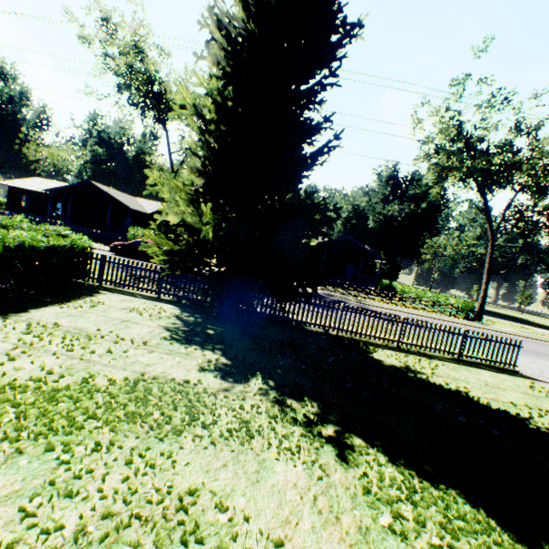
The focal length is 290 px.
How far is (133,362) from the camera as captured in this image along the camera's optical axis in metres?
6.02

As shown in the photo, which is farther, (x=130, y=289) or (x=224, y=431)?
(x=130, y=289)

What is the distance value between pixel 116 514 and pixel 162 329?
5732 millimetres

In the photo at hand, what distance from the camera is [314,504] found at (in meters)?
3.48

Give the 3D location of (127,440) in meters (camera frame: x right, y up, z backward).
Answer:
(-1.95, -2.20, -3.86)

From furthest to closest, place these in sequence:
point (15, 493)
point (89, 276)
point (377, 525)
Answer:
point (89, 276), point (377, 525), point (15, 493)

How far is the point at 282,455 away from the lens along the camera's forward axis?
4.19 m

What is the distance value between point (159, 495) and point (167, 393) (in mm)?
2061

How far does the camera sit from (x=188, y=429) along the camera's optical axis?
4282 millimetres

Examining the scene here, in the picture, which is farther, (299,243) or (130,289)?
(130,289)

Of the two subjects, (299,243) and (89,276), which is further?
(89,276)

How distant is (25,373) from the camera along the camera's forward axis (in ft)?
15.9

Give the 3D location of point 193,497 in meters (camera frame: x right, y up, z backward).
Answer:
(-0.90, -2.46, -3.23)

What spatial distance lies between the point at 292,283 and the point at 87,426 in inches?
268

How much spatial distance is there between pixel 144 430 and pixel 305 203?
6.56 meters

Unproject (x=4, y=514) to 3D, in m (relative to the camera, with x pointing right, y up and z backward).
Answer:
(-2.46, -2.19, -2.65)

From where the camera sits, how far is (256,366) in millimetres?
7144

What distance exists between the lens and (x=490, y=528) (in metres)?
3.62

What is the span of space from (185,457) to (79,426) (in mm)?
1479

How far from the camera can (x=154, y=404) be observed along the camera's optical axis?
4650 mm

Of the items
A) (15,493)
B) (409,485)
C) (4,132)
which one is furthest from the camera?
(4,132)

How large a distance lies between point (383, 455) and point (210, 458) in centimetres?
274

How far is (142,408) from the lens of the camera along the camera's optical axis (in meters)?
4.58
